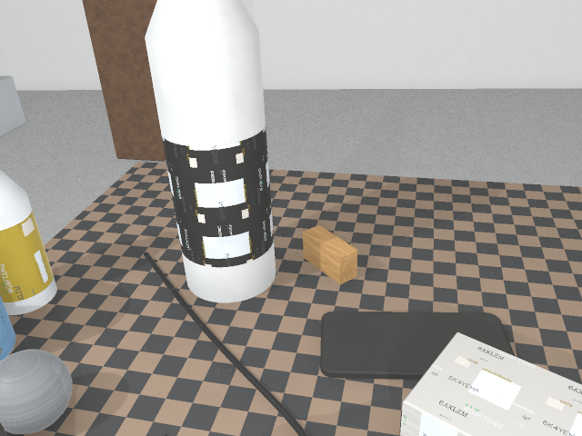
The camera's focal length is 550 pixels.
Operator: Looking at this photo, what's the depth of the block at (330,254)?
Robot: 51.5 cm.
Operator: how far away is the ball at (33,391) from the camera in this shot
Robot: 35.9 cm.
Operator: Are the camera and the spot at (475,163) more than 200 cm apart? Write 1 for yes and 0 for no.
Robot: 1
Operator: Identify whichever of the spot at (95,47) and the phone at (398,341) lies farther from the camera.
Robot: The spot at (95,47).
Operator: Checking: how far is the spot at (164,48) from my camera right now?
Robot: 39.5 cm.
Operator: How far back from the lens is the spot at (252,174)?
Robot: 45.4 cm.
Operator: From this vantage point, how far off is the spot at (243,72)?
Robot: 41.1 cm.
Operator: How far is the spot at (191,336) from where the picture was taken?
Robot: 46.6 cm.
